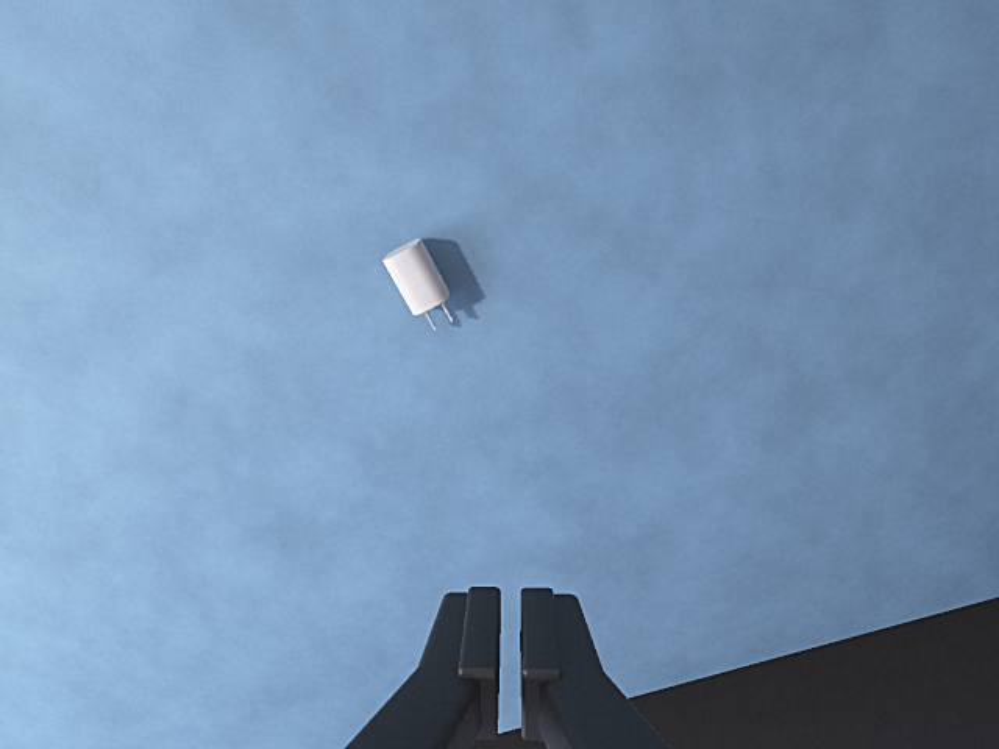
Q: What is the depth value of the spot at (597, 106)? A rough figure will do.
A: Around 385 millimeters
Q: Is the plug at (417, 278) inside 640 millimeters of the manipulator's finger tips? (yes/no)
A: Yes
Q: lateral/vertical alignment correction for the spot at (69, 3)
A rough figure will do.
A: 250 millimeters left, then 196 millimeters up
